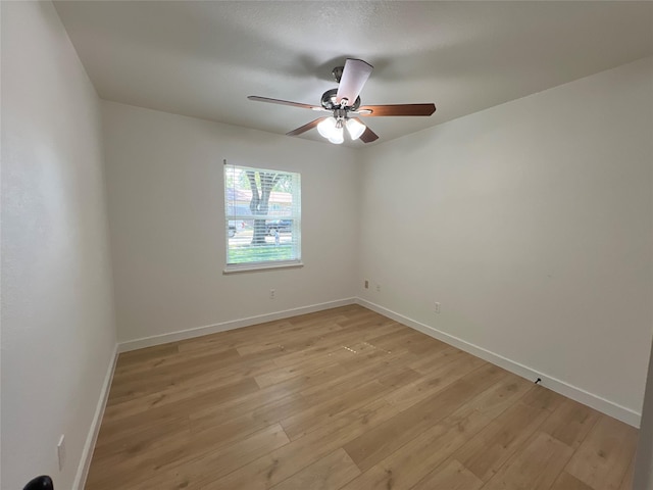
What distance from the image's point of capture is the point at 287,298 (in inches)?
144

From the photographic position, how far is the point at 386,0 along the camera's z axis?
50.9 inches

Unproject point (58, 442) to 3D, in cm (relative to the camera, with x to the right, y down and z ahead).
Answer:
(-114, 84, 114)

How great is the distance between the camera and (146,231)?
2.72m

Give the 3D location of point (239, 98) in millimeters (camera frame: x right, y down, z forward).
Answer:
(-772, -1296, 2365)

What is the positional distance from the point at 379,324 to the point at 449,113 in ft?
8.36

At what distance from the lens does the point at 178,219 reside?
2865 mm

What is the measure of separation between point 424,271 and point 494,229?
3.03 ft

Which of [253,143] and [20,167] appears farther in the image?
[253,143]

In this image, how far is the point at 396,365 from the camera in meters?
2.52

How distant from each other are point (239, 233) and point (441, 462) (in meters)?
2.84

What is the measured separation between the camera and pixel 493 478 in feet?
4.76

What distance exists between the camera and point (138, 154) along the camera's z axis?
8.59ft

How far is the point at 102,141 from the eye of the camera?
2.42 meters

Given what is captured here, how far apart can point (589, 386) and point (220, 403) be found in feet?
9.11

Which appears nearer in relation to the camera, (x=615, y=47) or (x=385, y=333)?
(x=615, y=47)

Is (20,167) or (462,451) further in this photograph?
(462,451)

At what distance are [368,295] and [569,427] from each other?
8.32ft

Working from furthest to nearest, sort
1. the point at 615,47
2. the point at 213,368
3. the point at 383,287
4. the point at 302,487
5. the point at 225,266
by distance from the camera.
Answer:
the point at 383,287
the point at 225,266
the point at 213,368
the point at 615,47
the point at 302,487

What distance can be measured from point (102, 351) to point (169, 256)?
107cm

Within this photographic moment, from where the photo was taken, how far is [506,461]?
1.55 meters

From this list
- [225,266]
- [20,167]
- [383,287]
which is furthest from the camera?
[383,287]

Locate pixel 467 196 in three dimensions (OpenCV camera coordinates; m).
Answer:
(1.45, -0.50, 2.75)
